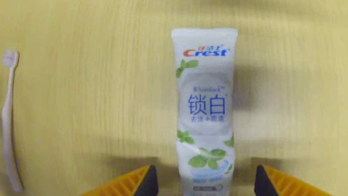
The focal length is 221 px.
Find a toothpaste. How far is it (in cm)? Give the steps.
Position in the image: (204, 119)
Endpoints: (177, 129), (232, 129)
Span in pixels = 232 - 177 = 55 px
Actual span ≈ 3.4 cm
Distance = focal length · actual span / span in pixels = 221 · 3.4 / 55 = 13.7 cm
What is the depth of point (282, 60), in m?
0.160
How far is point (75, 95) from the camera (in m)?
0.161
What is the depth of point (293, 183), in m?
0.109
